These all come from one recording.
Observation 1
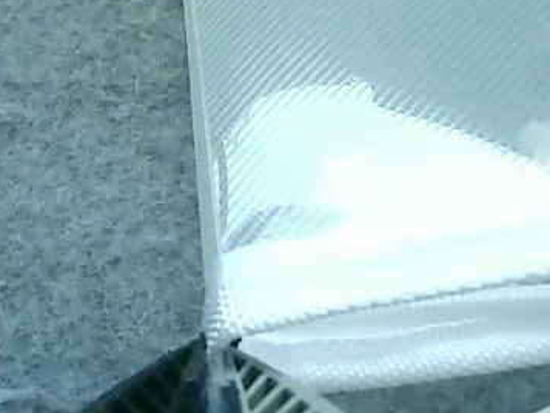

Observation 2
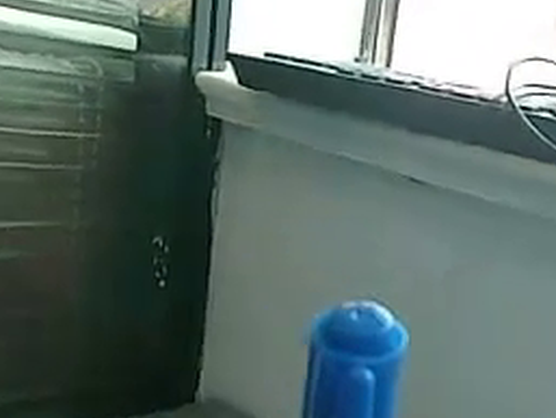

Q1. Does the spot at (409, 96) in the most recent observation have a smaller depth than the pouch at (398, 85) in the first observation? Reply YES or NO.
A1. NO

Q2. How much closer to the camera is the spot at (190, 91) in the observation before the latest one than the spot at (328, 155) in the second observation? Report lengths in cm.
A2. 45.6 centimetres

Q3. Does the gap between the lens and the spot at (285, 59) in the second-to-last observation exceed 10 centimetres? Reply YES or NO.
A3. YES

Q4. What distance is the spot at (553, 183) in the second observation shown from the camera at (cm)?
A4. 50.7 centimetres

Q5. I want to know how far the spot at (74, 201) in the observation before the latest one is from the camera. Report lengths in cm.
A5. 22.1 centimetres

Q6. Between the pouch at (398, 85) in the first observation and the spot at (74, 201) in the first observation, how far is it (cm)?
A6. 10.7 centimetres

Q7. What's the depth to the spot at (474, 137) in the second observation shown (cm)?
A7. 54.1 centimetres

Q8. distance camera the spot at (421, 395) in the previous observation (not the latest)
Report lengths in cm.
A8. 18.3 centimetres

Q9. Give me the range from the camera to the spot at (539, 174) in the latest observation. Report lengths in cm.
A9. 51.3 centimetres

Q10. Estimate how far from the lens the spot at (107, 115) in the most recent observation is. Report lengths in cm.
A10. 77.1 centimetres

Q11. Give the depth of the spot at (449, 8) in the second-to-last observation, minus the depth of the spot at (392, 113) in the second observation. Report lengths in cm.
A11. -36.0 centimetres

